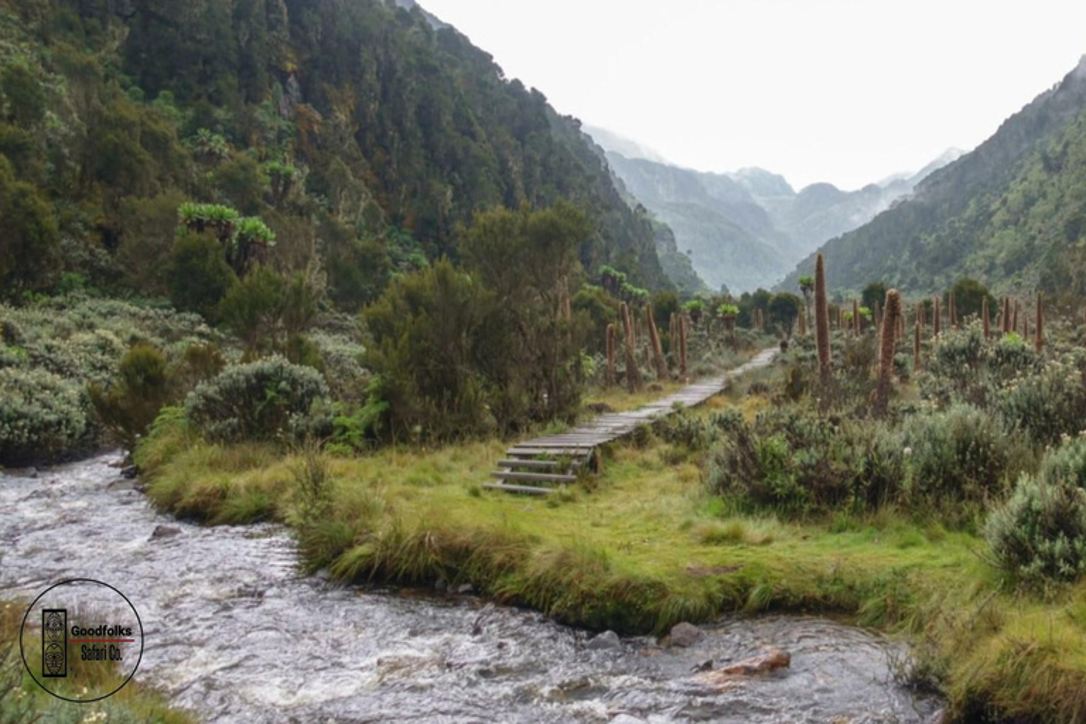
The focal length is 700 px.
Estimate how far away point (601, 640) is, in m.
5.332
